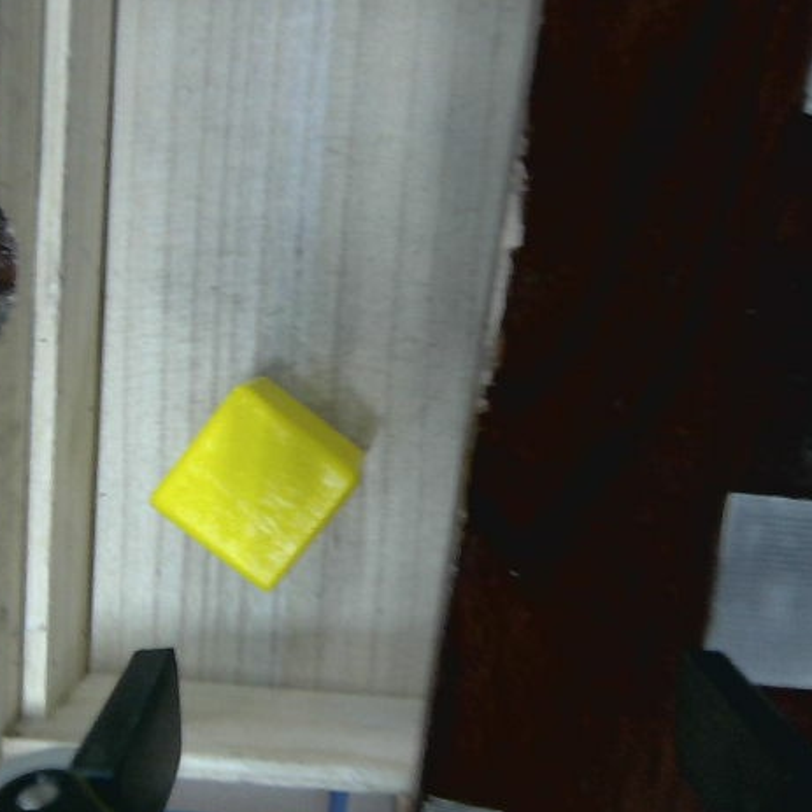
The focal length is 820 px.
the block breadth (centimeters):
4.9
